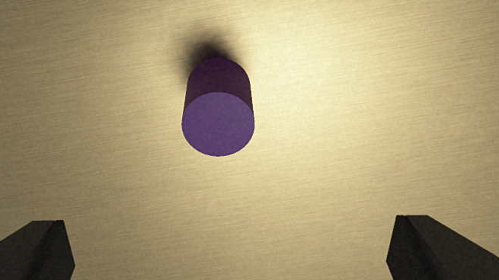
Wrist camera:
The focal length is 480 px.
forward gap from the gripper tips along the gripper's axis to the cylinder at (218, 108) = 7.3 cm
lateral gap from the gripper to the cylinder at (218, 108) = left: 0.4 cm
